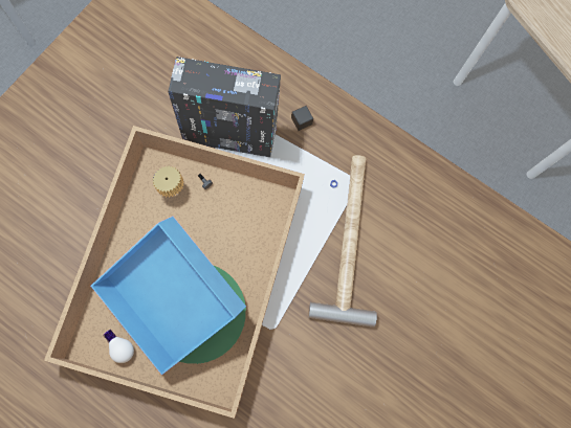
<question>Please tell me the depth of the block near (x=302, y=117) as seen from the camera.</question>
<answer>approx. 108.4 cm</answer>
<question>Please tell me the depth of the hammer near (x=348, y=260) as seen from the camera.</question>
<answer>approx. 102.5 cm</answer>
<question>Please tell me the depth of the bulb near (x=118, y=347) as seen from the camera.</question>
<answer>approx. 95.1 cm</answer>
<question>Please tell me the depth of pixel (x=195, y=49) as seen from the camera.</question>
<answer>approx. 114.2 cm</answer>
